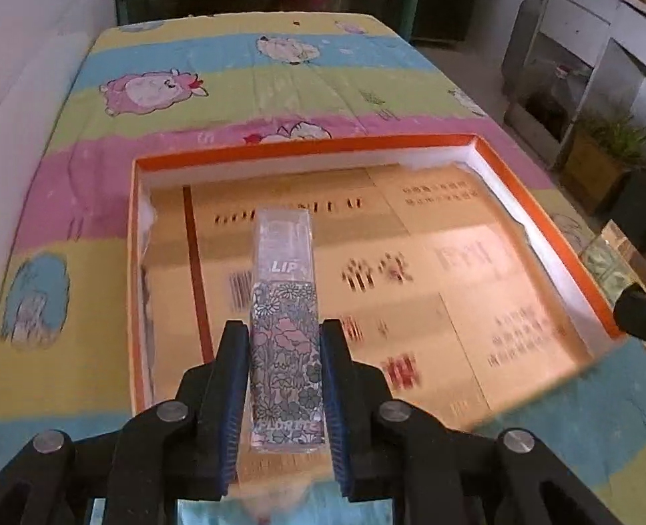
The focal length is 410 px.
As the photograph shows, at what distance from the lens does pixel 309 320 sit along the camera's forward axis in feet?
0.39

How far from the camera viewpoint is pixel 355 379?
0.10 meters

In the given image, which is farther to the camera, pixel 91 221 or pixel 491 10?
pixel 491 10

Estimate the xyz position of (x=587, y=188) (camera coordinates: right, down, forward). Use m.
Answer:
(0.921, -0.231, 1.185)

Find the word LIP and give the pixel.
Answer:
[284,267]

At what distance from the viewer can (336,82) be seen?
17.56 inches

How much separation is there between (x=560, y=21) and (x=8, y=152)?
5.173 feet

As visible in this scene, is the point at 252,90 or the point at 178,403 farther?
the point at 252,90

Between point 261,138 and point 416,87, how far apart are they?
23.7cm

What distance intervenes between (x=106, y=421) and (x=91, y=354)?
4.3 cm

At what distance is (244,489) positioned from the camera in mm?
174

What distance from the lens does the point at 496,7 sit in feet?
6.03

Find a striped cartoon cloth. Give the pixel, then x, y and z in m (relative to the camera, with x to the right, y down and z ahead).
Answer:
(290, 81), at (-0.034, -0.205, 0.432)

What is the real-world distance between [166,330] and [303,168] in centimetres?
16.9

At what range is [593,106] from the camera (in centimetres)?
112.4

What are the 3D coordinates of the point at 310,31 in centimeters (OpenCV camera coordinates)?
(-1.3, -35.3, 55.9)

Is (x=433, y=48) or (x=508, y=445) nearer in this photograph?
(x=508, y=445)

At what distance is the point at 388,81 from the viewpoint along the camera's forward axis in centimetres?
47.1

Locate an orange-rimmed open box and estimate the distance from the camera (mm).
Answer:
[310,149], 310 mm

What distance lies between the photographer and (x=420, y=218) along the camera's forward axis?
305mm
